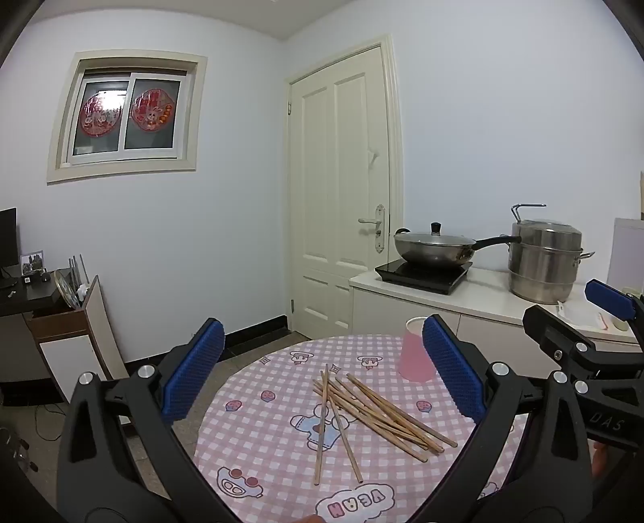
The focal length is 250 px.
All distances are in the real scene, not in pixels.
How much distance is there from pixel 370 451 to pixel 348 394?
0.453 feet

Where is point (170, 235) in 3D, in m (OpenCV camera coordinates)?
(-0.950, -0.075, 1.327)

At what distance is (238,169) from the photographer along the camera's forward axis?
1604 mm

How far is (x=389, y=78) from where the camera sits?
109.6cm

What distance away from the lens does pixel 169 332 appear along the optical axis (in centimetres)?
135.4

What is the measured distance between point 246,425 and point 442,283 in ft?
2.060

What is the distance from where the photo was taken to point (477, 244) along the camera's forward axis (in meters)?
0.672

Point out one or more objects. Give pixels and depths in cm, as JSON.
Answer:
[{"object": "pink cup", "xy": [415, 350], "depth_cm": 40.4}, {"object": "pink checked cloth", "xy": [274, 439], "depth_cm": 28.4}]

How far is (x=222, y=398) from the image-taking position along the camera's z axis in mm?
360

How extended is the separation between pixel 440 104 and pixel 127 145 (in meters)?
1.790

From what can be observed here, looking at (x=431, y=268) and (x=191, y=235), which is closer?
(x=431, y=268)

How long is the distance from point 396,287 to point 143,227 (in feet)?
4.599

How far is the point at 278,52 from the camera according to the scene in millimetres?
1627

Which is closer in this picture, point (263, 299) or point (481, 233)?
point (481, 233)

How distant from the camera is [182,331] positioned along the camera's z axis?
142.4 cm

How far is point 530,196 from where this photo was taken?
75.0cm

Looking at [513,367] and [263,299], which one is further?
[263,299]

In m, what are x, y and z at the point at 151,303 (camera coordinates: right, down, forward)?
(-1.080, 0.345, 1.261)
